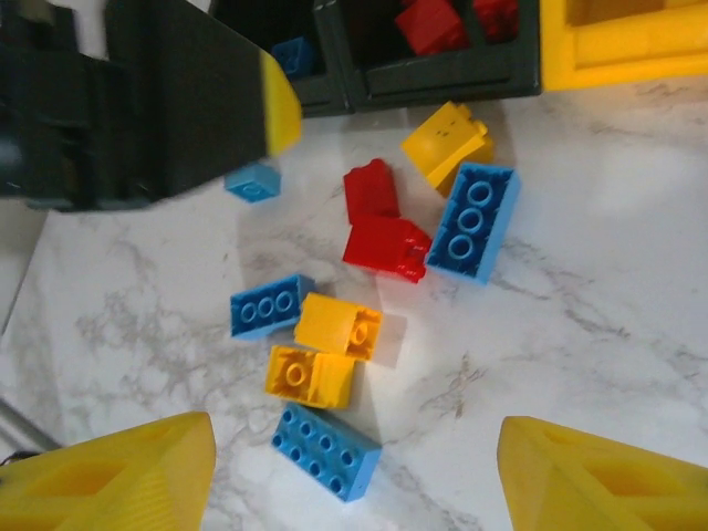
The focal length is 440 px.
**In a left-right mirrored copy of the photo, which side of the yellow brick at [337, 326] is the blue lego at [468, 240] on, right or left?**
left

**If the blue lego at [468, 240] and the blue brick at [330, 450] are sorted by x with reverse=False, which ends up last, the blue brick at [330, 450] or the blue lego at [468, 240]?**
the blue lego

